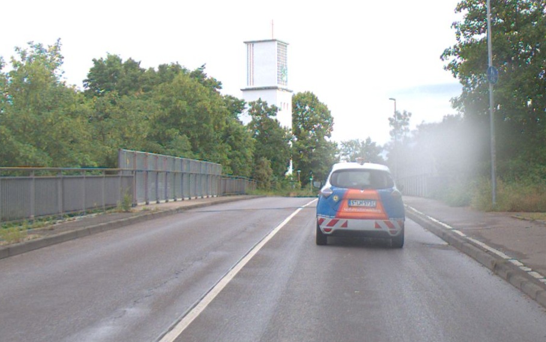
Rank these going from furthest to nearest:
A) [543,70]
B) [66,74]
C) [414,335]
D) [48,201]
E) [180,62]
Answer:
[180,62] > [66,74] > [543,70] > [48,201] > [414,335]

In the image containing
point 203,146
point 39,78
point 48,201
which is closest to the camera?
point 48,201

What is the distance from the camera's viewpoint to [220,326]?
923 centimetres

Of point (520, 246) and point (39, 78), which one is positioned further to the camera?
point (39, 78)

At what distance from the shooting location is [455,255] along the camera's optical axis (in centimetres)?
1664

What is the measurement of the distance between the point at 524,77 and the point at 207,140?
30.7 meters

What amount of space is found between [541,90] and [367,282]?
31.3 meters

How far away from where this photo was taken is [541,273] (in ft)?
41.4

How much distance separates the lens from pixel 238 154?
71465mm

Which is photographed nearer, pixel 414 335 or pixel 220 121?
pixel 414 335

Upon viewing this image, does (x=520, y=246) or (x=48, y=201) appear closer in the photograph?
(x=520, y=246)

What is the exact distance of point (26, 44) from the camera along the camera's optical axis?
5473 cm

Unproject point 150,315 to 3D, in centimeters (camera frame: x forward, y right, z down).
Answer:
(975, -120, 136)

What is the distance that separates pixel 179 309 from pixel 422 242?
1020cm

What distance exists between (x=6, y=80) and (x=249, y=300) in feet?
149

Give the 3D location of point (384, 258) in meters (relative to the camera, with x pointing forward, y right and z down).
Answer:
(15.81, 1.83, 1.37)

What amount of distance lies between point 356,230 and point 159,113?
141 ft

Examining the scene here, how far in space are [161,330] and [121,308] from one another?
1586 mm

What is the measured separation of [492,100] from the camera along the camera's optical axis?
39025 mm

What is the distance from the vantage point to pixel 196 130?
6301 cm

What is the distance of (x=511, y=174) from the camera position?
3799cm

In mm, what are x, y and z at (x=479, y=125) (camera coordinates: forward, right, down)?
(39708, 8562, -1773)

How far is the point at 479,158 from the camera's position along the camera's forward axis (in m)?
41.6
